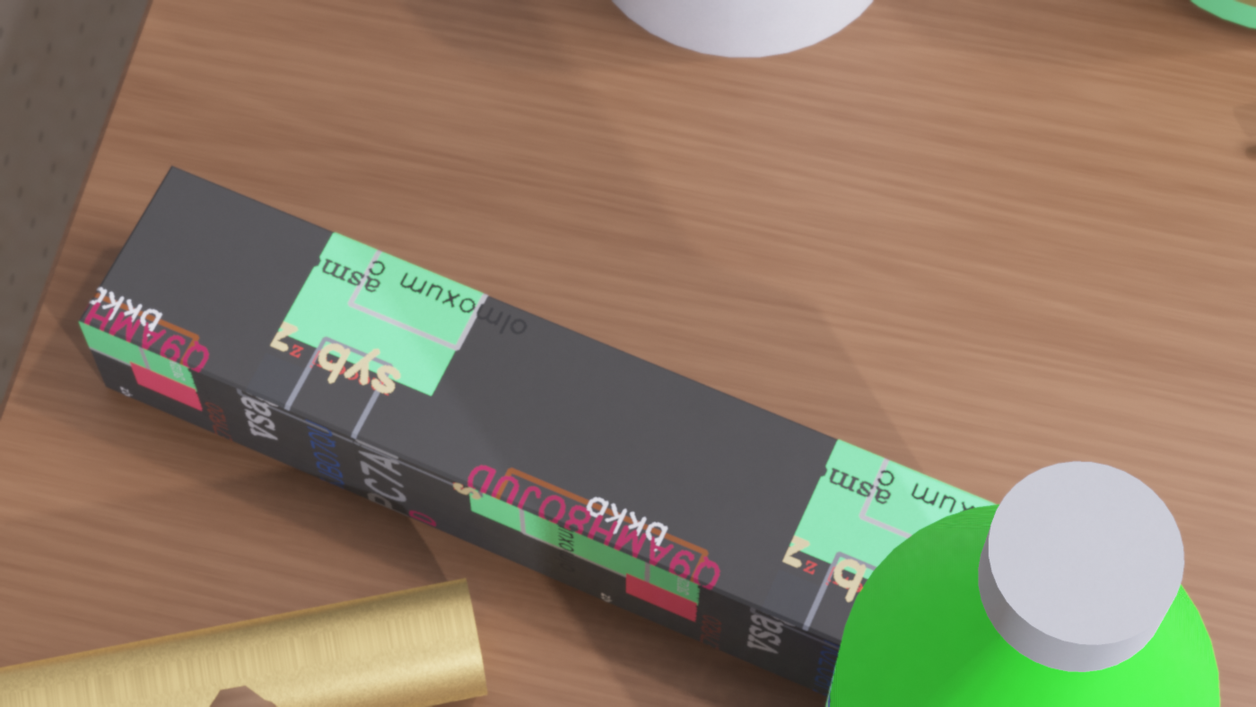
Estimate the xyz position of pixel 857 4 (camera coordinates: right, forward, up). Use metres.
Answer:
(0.059, 0.690, 0.089)

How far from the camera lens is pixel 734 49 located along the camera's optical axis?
0.688 m

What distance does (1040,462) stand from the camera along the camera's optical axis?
64.4cm

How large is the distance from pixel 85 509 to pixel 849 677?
240mm

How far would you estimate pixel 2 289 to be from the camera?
96.9 centimetres

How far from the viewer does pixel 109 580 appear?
0.630 m

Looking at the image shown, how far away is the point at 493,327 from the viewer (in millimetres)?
616

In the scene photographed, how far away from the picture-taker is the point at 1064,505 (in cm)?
41.6

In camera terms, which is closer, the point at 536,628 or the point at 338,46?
the point at 536,628

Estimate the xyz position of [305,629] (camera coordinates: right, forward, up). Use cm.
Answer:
(-7.2, 59.9, -6.1)

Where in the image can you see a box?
[503, 427]

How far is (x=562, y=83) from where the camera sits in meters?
0.688

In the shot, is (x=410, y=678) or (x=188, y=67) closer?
(x=410, y=678)

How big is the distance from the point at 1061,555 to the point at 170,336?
0.267 metres

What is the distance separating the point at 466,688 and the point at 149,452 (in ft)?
0.336

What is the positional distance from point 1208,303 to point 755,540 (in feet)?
0.470

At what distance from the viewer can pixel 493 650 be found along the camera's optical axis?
0.623 m

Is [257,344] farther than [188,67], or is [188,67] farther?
[188,67]
